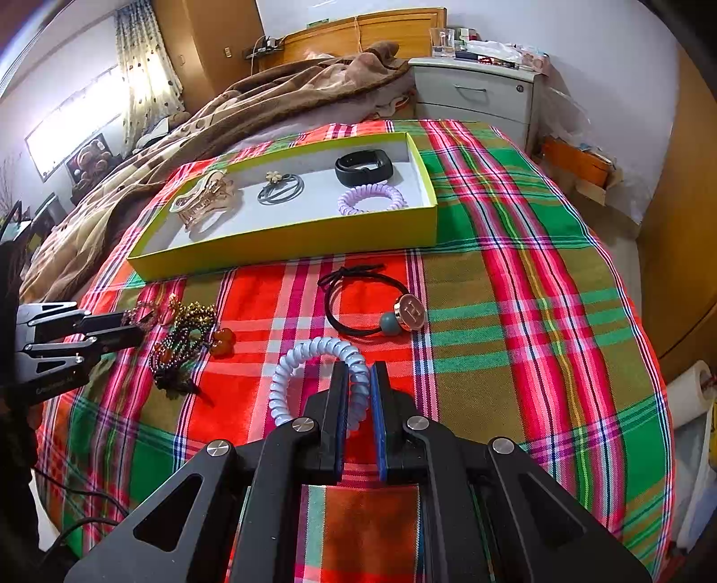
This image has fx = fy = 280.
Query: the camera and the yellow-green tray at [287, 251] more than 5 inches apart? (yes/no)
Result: Yes
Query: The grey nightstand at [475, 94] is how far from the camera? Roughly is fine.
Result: About 24 inches
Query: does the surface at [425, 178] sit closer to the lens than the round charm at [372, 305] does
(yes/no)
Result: No
